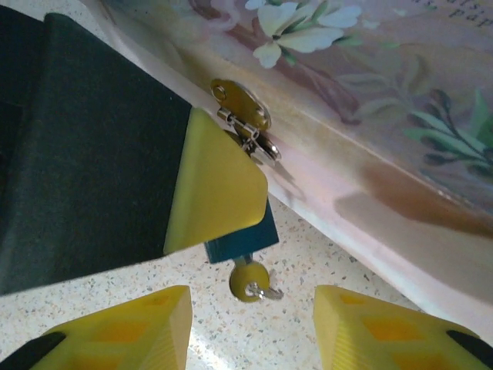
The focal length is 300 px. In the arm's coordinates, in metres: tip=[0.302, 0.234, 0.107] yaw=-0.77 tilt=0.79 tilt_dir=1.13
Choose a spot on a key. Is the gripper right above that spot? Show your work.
Key: at (249, 278)
Going straight down, the gripper lands at: (262, 297)
Gap right in the image ≈ -0.003 m
Gap up in the image ≈ 0.006 m
Image right, in the arm's axes = (cos(yaw), sin(yaw)) = (cos(-0.77), sin(-0.77)) = (0.718, -0.696)
Image up, in the arm's axes = (-sin(yaw), cos(yaw)) = (0.696, 0.718)
Move = gap right * image right + gap up * image up = -0.003 * (0.718, -0.696) + 0.006 * (0.696, 0.718) = (0.002, 0.006) m
New position = tip + move = (0.302, 0.234) + (0.002, 0.006) = (0.304, 0.240) m
Distance to move = sqrt(0.002^2 + 0.006^2) = 0.006 m
Lined up (within 0.02 m)? 0.006 < 0.02, so yes
